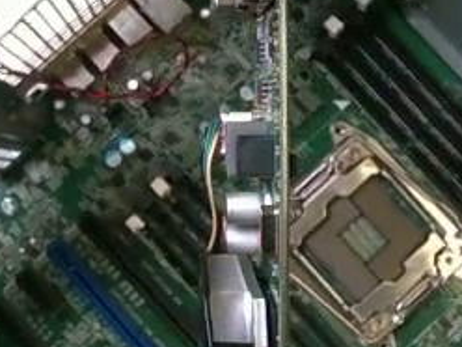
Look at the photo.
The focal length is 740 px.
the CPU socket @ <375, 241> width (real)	8.3 cm
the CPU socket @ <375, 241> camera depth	36.1 cm
